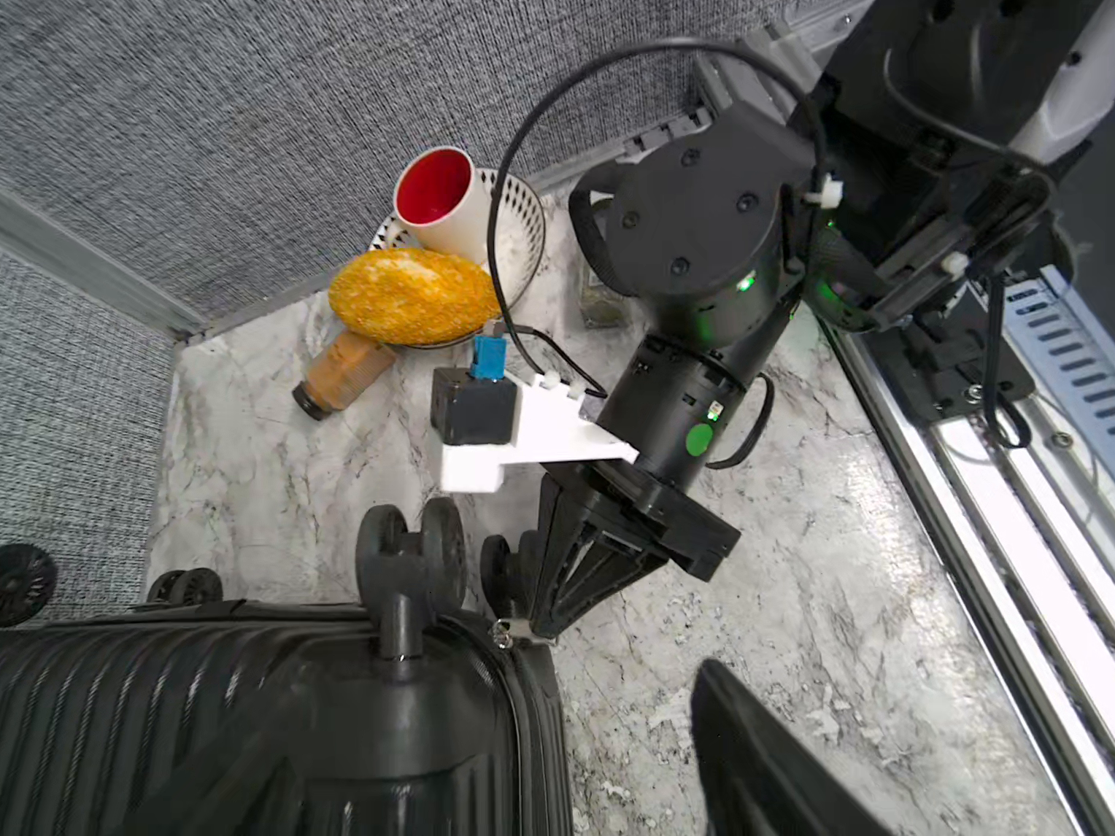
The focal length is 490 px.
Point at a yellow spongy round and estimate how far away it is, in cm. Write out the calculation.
Position in the image: (409, 296)
Edge pixels: (328, 296), (495, 296)
Span in pixels = 495 - 328 = 167 px
True span: about 15.7 cm
Distance = focal length * true span / span in pixels = 490 * 15.7 / 167 = 46.1 cm
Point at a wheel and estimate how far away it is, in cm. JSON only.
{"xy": [190, 588], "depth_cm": 45.3}
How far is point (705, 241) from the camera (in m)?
0.170
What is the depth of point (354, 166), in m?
0.541
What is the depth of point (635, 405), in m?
0.237
